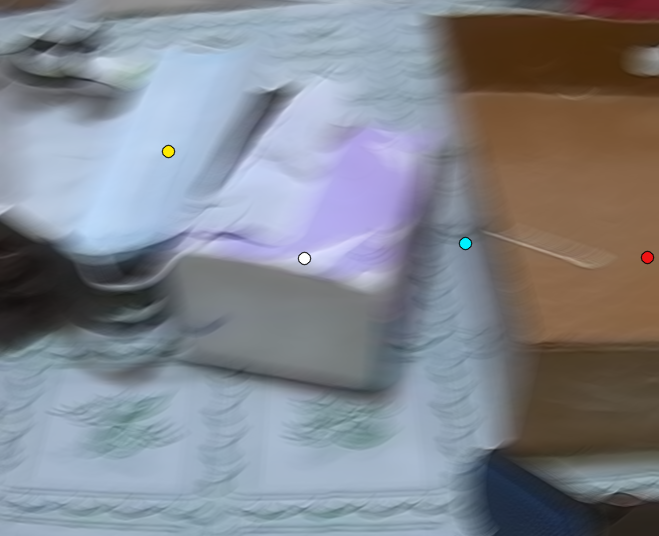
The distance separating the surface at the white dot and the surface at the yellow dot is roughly 14.9 cm.
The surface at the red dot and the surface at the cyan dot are 10.7 cm apart.
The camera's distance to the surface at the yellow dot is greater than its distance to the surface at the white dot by 11.0 cm.
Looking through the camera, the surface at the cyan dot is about 39.8 cm away.
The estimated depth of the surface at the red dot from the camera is 38.5 cm.
